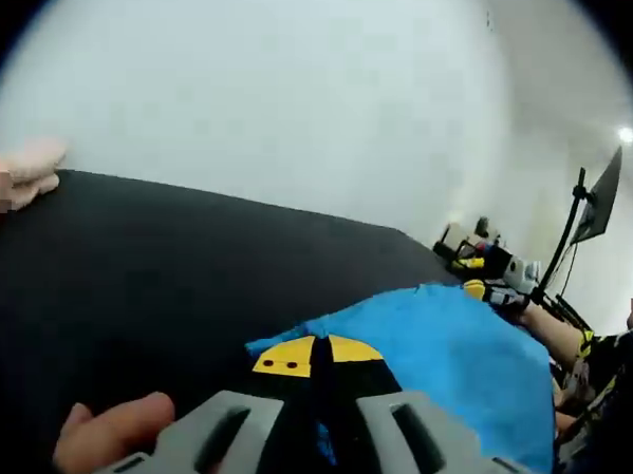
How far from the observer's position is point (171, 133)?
1.001ft

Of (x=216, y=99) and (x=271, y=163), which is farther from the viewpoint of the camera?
(x=271, y=163)

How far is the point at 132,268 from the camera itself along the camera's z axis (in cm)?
13.4

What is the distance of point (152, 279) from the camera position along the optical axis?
13.9 cm

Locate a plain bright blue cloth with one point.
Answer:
[454,348]

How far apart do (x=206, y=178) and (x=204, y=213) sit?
134 mm

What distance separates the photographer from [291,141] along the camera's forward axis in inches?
17.65

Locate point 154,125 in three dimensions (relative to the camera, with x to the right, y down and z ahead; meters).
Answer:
(-0.281, -0.196, 0.278)

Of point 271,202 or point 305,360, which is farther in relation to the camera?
point 271,202

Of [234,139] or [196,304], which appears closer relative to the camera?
[196,304]

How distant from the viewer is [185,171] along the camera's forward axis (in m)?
0.356

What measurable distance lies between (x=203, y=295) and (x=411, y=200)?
82.5 cm

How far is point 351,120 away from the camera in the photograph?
19.67 inches

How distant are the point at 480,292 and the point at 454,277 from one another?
0.175 meters

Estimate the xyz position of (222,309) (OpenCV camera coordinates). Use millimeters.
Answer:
(-70, 54, 149)

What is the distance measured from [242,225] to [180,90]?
27.4cm

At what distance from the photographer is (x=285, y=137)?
0.437 meters

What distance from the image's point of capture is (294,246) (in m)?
0.313
